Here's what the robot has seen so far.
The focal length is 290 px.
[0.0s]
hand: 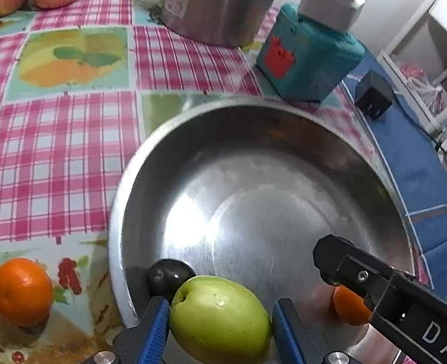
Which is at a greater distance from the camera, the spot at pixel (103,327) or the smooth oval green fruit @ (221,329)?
The spot at pixel (103,327)
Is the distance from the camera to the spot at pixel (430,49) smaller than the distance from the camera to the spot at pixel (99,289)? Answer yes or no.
No
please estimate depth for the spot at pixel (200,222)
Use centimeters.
About 19.0 centimeters
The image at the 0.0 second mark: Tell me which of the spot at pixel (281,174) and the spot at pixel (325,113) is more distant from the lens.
The spot at pixel (325,113)
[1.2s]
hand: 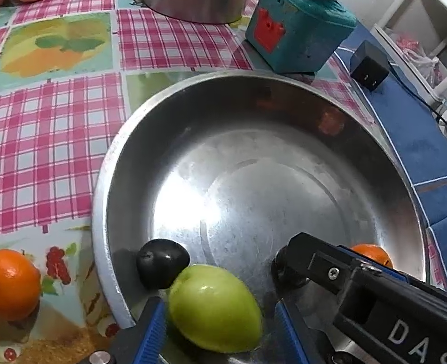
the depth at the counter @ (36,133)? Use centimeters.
About 17.1 centimeters
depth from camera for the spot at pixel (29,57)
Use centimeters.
About 20.2 centimeters
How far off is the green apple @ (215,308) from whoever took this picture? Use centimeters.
About 11.8 centimeters
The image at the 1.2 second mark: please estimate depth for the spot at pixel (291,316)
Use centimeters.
About 9.2 centimeters
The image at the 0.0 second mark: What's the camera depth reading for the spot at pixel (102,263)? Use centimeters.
About 15.6 centimeters
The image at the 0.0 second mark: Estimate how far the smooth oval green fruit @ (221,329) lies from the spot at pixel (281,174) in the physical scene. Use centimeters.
About 15.8 centimeters
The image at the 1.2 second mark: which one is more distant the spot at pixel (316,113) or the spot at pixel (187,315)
The spot at pixel (316,113)
